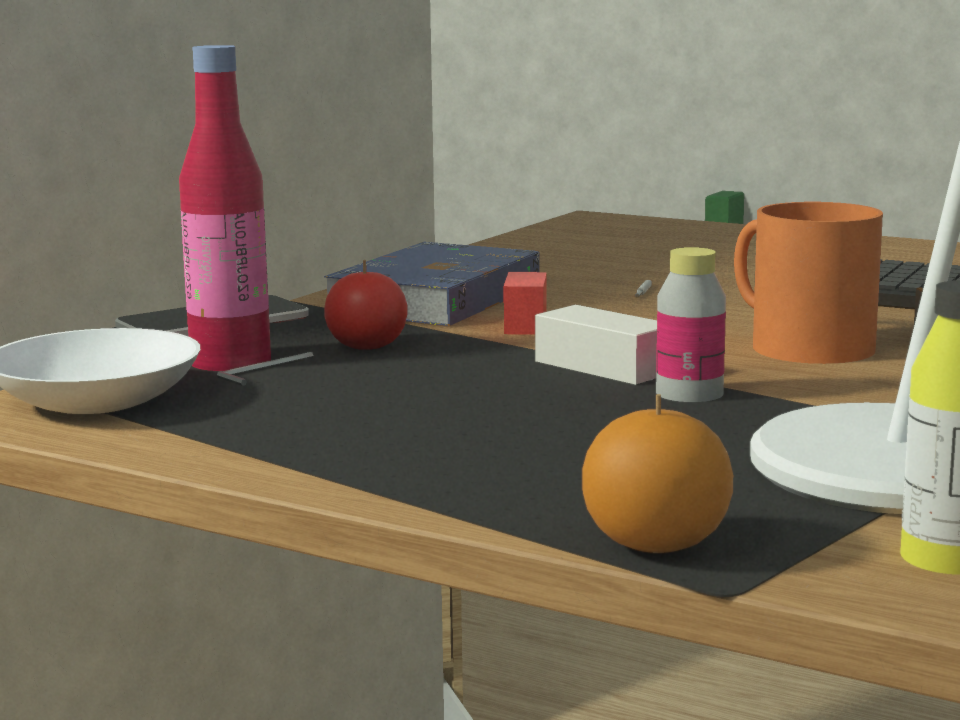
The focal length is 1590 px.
Straight-line distance, the bowl @ <95, 363> to the point at <874, 389>: 55 cm.
The point at <910, 99> appears at a camera distance of 319 cm.
Along the camera's viewing axis, the bottle @ <691, 329> is 106 cm out.
Taking depth into account, the block @ <524, 301> and the mug @ <813, 280> are 23 cm apart.
